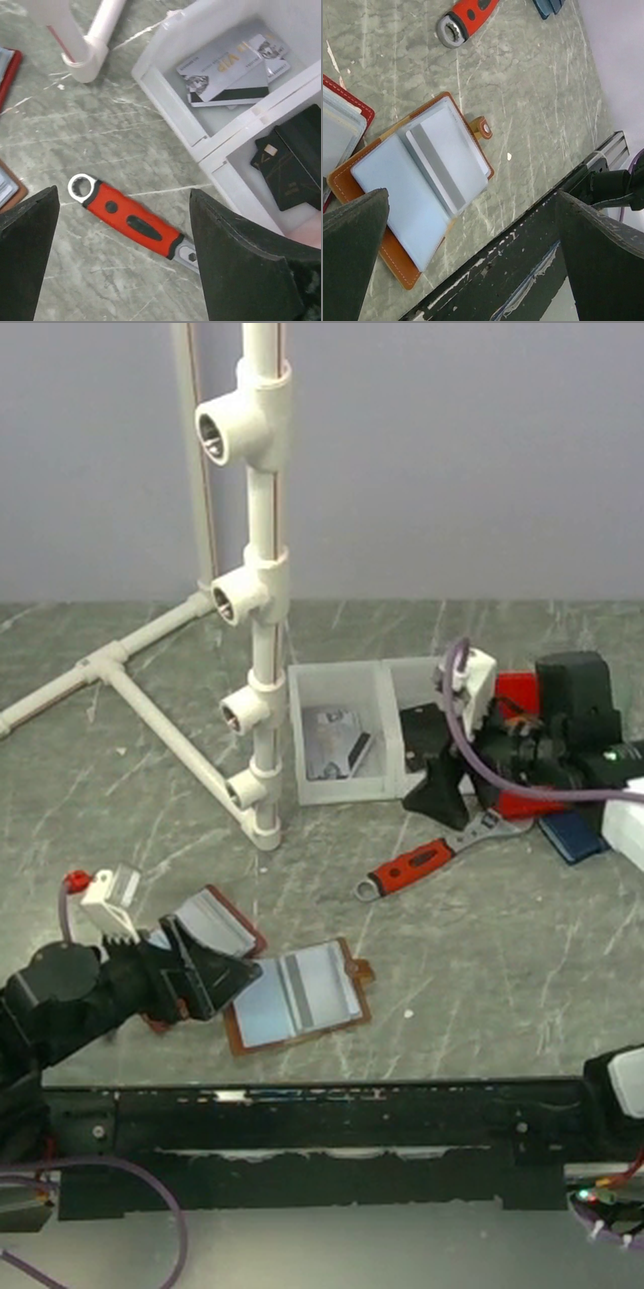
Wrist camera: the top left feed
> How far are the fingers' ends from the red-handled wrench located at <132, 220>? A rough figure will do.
16 cm
